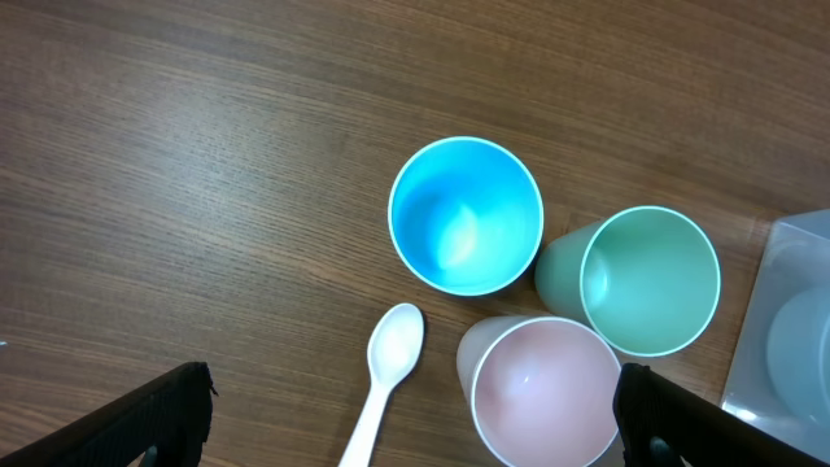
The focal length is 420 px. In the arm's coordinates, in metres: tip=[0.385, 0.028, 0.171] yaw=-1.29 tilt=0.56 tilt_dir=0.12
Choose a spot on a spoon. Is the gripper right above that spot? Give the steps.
Spoon: pixel (396, 341)
Where the gripper would land: (385, 313)
Offset right in the picture ≈ 0.007 m
Offset up in the picture ≈ -0.018 m
Picture right, in the arm's axes = (cos(yaw), sin(yaw)) = (cos(-1.29), sin(-1.29)) = (0.277, -0.961)
Picture up, in the arm's axes = (-sin(yaw), cos(yaw)) = (0.961, 0.277)
Move = offset right × picture right + offset up × picture up = 0.007 × (0.277, -0.961) + (-0.018) × (0.961, 0.277) = (-0.015, -0.012) m
New position = tip + move = (0.385, 0.028) + (-0.015, -0.012) = (0.370, 0.016) m
Distance to move = √((-0.015)² + (-0.012)²) = 0.019 m
Lined up (within 0.02 m)? 0.019 < 0.02, so yes
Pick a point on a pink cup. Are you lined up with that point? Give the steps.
Pink cup: pixel (537, 363)
Where the gripper would land: (385, 313)
Offset right in the picture ≈ 0.092 m
Offset up in the picture ≈ -0.029 m
Picture right, in the arm's axes = (cos(yaw), sin(yaw)) = (cos(-1.29), sin(-1.29)) = (0.277, -0.961)
Picture up, in the arm's axes = (-sin(yaw), cos(yaw)) = (0.961, 0.277)
Move = offset right × picture right + offset up × picture up = 0.092 × (0.277, -0.961) + (-0.029) × (0.961, 0.277) = (-0.002, -0.096) m
New position = tip + move = (0.385, 0.028) + (-0.002, -0.096) = (0.383, -0.068) m
Distance to move = √((-0.002)² + (-0.096)²) = 0.096 m
Lined up (within 0.02 m)? 0.096 ≥ 0.02, so no
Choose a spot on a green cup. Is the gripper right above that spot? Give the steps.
Green cup: pixel (629, 271)
Where the gripper would land: (385, 313)
Offset right in the picture ≈ 0.159 m
Offset up in the picture ≈ 0.028 m
Picture right, in the arm's axes = (cos(yaw), sin(yaw)) = (cos(-1.29), sin(-1.29)) = (0.277, -0.961)
Picture up, in the arm's axes = (-sin(yaw), cos(yaw)) = (0.961, 0.277)
Move = offset right × picture right + offset up × picture up = 0.159 × (0.277, -0.961) + 0.028 × (0.961, 0.277) = (0.071, -0.145) m
New position = tip + move = (0.385, 0.028) + (0.071, -0.145) = (0.456, -0.117) m
Distance to move = √(0.071² + (-0.145)²) = 0.161 m
Lined up (within 0.02 m)? 0.161 ≥ 0.02, so no
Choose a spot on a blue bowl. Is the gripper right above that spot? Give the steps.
Blue bowl: pixel (464, 199)
Where the gripper would land: (385, 313)
Offset right in the picture ≈ 0.051 m
Offset up in the picture ≈ 0.075 m
Picture right, in the arm's axes = (cos(yaw), sin(yaw)) = (cos(-1.29), sin(-1.29)) = (0.277, -0.961)
Picture up, in the arm's axes = (-sin(yaw), cos(yaw)) = (0.961, 0.277)
Move = offset right × picture right + offset up × picture up = 0.051 × (0.277, -0.961) + 0.075 × (0.961, 0.277) = (0.086, -0.028) m
New position = tip + move = (0.385, 0.028) + (0.086, -0.028) = (0.471, 0.000) m
Distance to move = √(0.086² + (-0.028)²) = 0.090 m
Lined up (within 0.02 m)? 0.090 ≥ 0.02, so no
